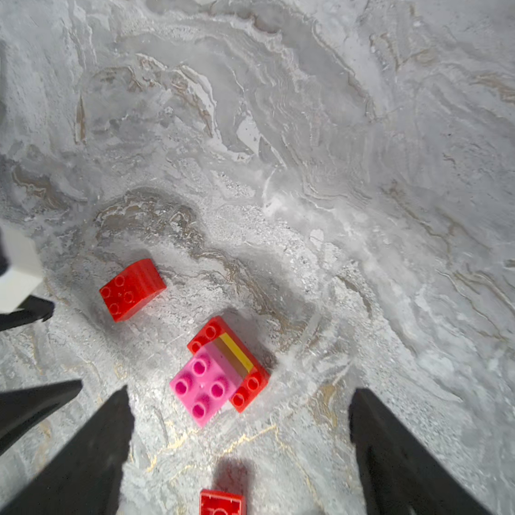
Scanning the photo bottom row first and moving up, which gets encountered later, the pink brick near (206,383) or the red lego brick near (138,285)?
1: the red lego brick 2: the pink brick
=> 1: the red lego brick
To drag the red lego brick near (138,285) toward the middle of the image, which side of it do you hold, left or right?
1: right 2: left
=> 1: right
